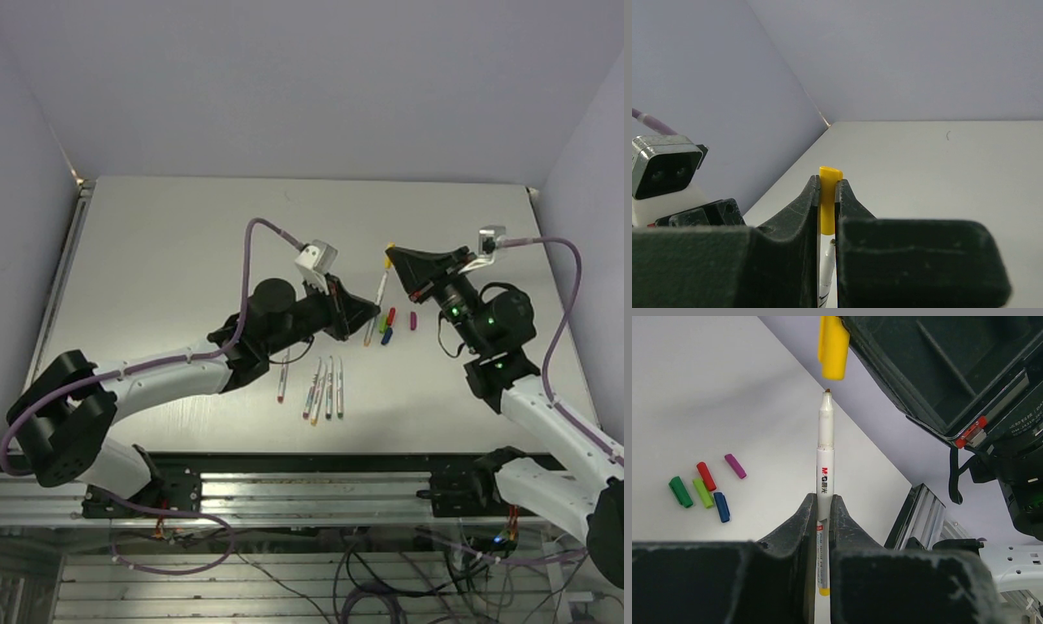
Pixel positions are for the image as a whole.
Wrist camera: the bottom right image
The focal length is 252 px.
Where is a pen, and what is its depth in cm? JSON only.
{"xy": [825, 454], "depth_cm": 13.2}
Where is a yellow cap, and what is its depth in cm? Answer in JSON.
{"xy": [834, 344], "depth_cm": 10.8}
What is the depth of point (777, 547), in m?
0.08
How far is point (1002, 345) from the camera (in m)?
0.13
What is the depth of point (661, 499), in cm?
30.2
